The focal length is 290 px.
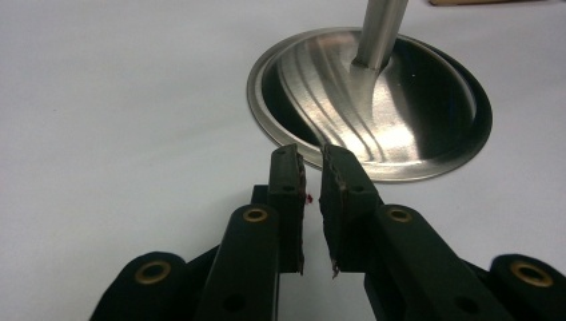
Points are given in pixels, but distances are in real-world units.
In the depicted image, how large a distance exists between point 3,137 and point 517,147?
11.15 inches

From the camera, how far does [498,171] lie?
0.147 m

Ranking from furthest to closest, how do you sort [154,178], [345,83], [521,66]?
[521,66] > [345,83] > [154,178]

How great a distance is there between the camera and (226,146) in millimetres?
157

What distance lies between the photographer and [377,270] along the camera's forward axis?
70 mm

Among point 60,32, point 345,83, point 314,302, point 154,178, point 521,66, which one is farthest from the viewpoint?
point 60,32

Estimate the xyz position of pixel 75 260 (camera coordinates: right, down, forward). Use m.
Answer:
(-0.085, 0.041, 0.118)

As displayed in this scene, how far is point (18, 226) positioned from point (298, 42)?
19.2 centimetres

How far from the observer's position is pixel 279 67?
0.192 metres

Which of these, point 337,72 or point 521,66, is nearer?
point 337,72

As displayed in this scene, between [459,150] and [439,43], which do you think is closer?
[459,150]

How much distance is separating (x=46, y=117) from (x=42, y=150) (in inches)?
1.10

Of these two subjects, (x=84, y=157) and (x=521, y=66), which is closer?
(x=84, y=157)

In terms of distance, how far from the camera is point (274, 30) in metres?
0.235

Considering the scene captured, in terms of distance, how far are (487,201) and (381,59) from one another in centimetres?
9.3

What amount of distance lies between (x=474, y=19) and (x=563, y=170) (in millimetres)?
164

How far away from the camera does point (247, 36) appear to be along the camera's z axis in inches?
8.98

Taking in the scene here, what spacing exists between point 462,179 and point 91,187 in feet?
0.599

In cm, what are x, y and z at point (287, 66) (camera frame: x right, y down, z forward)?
(0.3, -6.3, 19.2)

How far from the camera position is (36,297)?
10.9 cm

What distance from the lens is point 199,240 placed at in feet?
0.407

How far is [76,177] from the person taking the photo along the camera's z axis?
0.144 m

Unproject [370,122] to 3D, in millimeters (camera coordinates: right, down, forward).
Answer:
(48, -21, 160)
